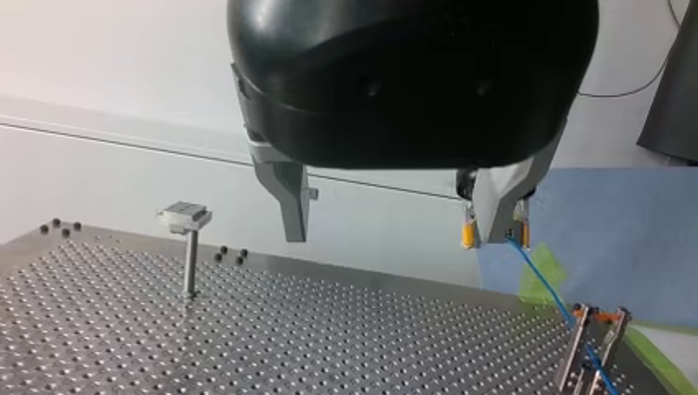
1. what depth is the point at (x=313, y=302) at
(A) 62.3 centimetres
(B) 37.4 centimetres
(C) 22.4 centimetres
A
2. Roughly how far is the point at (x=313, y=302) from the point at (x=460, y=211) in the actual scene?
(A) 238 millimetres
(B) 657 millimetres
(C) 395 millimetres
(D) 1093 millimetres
B
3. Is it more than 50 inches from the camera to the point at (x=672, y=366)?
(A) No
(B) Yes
A
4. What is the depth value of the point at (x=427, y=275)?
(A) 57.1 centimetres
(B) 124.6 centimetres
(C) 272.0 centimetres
B
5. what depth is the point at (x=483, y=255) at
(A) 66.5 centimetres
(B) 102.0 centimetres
B
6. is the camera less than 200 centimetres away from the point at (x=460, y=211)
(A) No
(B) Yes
B
